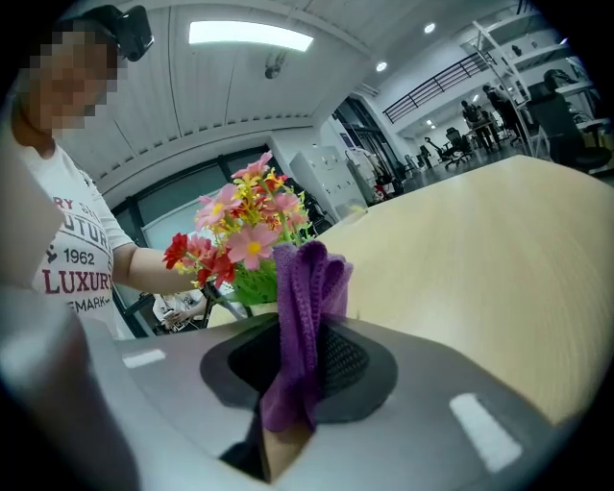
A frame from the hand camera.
Estimate the camera's range to the purple cloth @ (306, 306).
(1) 7.5cm
(2) 1.9cm
(3) 3.7cm
(4) 15.1cm
1
Tell me if pixel (286, 300) is nearer to the camera than 4cm.
(1) No
(2) Yes
1
Compared to pixel (325, 135), how much farther from the lens is pixel (389, 141)?
(1) 355.3cm
(2) 80.6cm
(3) 132.2cm
(4) 216.7cm
4
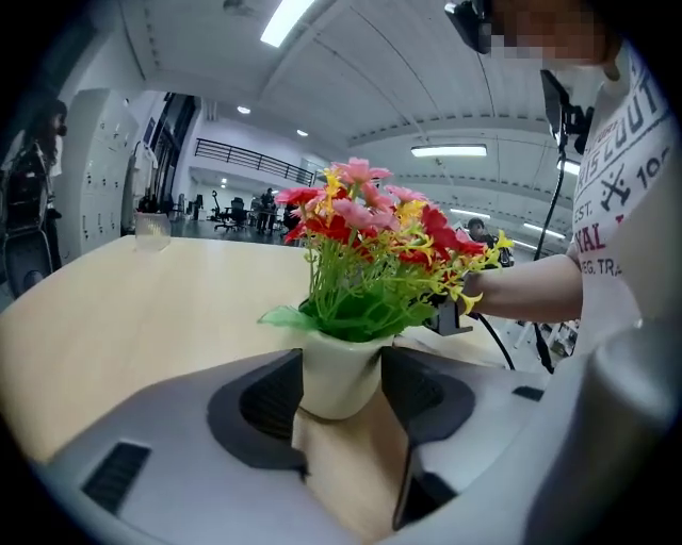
Estimate the camera's range to pixel (470, 182).
(1) 547.1cm
(2) 290.2cm
2
Tell me if pixel (396, 128) is nearer to the camera than 100cm.
(1) No
(2) Yes
1
Compared to pixel (455, 356), how much farther from the lens is pixel (372, 126)?
(1) 36.9cm
(2) 207.4cm
(3) 65.6cm
(4) 116.6cm
2
